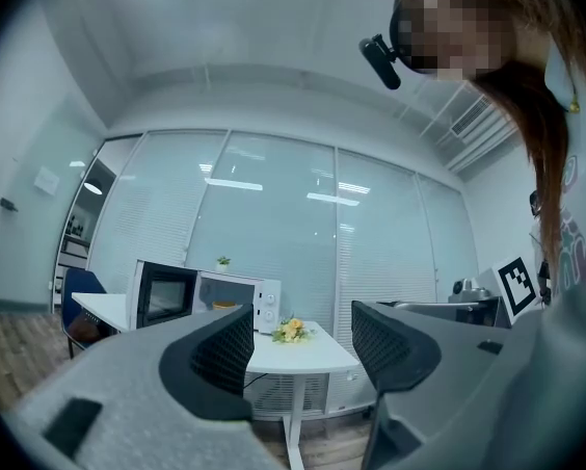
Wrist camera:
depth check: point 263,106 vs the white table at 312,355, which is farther Point 263,106.
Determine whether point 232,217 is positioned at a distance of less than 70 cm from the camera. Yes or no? No.
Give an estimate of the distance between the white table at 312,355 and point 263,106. 2.157 m.
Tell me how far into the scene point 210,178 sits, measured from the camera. 1.155 m.
